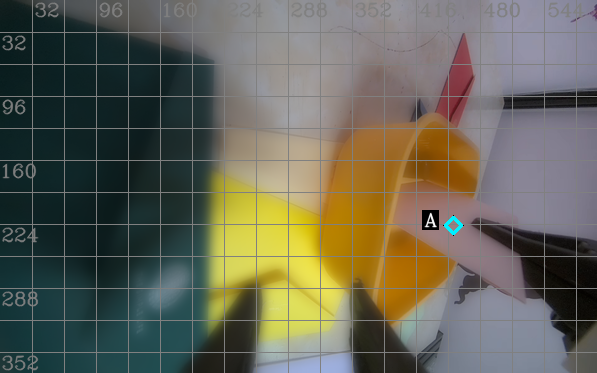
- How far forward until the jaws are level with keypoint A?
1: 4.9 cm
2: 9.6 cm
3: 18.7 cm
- 2
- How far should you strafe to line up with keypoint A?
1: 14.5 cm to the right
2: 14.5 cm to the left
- 1
